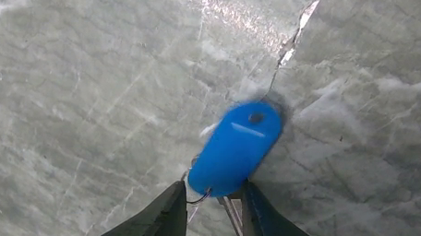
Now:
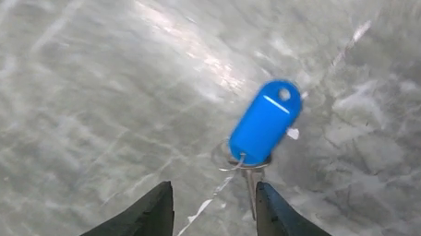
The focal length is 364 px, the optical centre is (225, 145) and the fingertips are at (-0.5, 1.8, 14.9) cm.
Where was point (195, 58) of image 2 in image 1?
[122, 75]
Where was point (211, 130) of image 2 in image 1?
[163, 156]
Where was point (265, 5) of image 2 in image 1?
out of view
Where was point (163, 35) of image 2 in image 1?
[84, 52]
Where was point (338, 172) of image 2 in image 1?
[316, 200]
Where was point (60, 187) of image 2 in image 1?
[45, 219]
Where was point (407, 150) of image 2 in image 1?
[402, 170]
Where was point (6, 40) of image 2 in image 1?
out of view
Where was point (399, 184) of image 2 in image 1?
[399, 213]
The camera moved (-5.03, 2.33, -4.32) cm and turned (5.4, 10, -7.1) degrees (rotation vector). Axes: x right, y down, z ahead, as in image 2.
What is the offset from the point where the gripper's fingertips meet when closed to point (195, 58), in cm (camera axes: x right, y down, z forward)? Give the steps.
In image 1: (122, 75)
Lens distortion: small
With the camera's turn undone = (122, 75) rotated by (-5.4, -10, 7.1) degrees = (60, 90)
Disparity in x = 60 − 195 = -135 px
Pixels from centre = 60 − 225 = -165 px
Depth = (focal length × move right − pixels from centre × move ahead) ÷ disparity = (364 × (-5.03) − (-165) × (-4.32)) ÷ (-135) = (-1830.92 − 712.8) ÷ (-135) = -2543.72 ÷ (-135) = 18.8 cm
Right of the camera = (x − centre x) × depth ÷ focal length = (195 − 225) × 18.8 ÷ 364 = -1.5 cm
Down from the camera = (y − centre y) × depth ÷ focal length = (58 − 145) × 18.8 ÷ 364 = -4.5 cm
Offset = (right, down, depth) − fingertips = (-1.5, -4.5, 18.8) − (-0.5, 1.8, 14.9) = (-1.0, -6.3, 3.9) cm
Would the fingertips close on that exact spot? no
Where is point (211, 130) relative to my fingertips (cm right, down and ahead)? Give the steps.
In image 1: (163, 156)
Lens distortion: small
With the camera's turn undone = (163, 156) rotated by (-5.4, -10, 7.1) degrees = (91, 180)
Disparity in x = 91 − 211 = -120 px
Pixels from centre = 91 − 225 = -134 px
Depth = (focal length × move right − pixels from centre × move ahead) ÷ disparity = (364 × (-5.03) − (-134) × (-4.32)) ÷ (-120) = (-1830.92 − 578.88) ÷ (-120) = -2409.8 ÷ (-120) = 20.1 cm
Right of the camera = (x − centre x) × depth ÷ focal length = (211 − 225) × 20.1 ÷ 364 = -0.8 cm
Down from the camera = (y − centre y) × depth ÷ focal length = (130 − 145) × 20.1 ÷ 364 = -0.8 cm
Offset = (right, down, depth) − fingertips = (-0.8, -0.8, 20.1) − (-0.5, 1.8, 14.9) = (-0.3, -2.6, 5.2) cm
Would the fingertips close on that exact spot? no
